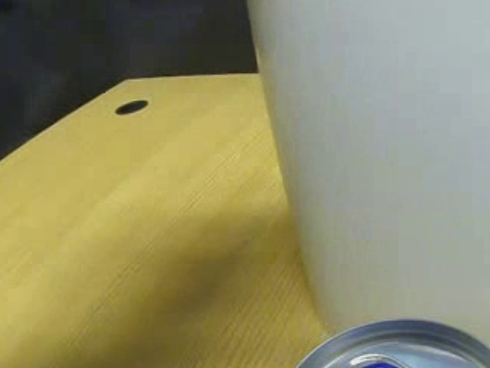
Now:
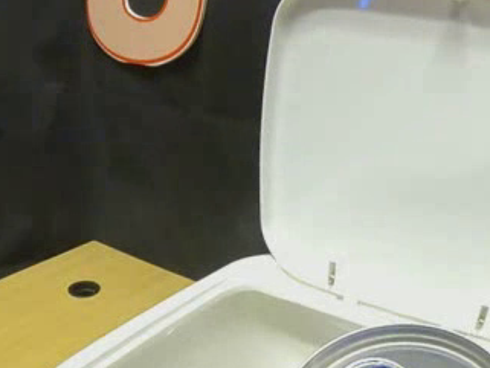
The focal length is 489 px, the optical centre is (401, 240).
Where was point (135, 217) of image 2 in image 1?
[169, 34]
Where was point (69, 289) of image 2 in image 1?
[116, 111]
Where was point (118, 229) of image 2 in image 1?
[153, 52]
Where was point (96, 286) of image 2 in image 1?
[144, 102]
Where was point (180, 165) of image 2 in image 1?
out of view
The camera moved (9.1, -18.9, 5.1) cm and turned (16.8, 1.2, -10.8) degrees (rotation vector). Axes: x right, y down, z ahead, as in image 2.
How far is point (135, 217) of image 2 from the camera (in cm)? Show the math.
In image 1: (169, 34)
Lens distortion: too large to triangulate
Depth by eye ≈ 65.6 cm
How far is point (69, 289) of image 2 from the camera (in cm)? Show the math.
In image 1: (116, 111)
Lens distortion: too large to triangulate
Depth by eye ≈ 62.8 cm
